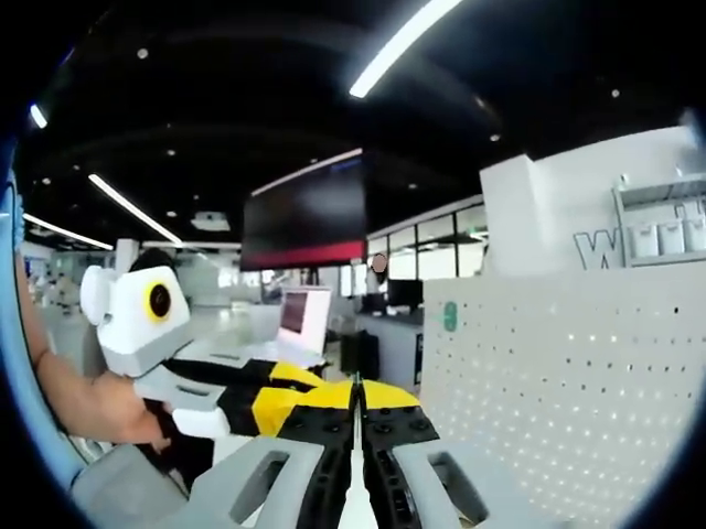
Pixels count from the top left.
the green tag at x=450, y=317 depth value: 0.318 metres
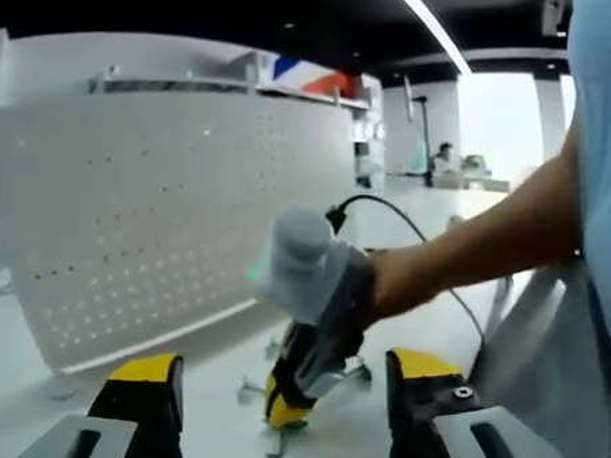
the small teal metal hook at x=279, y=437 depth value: 0.230 metres
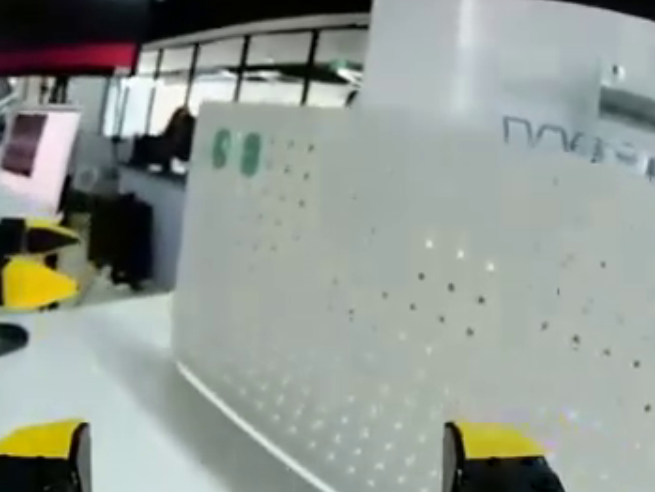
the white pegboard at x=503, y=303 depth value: 0.260 metres
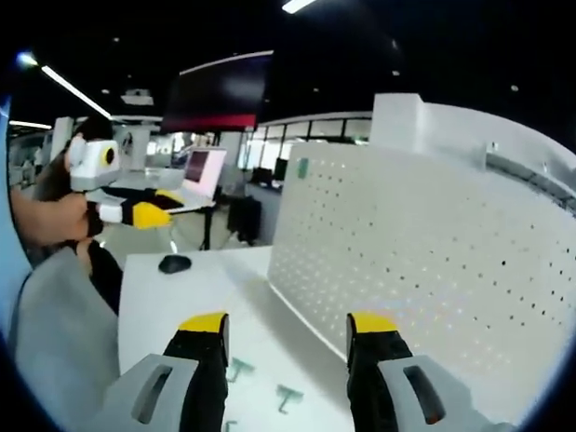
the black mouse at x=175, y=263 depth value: 0.462 metres
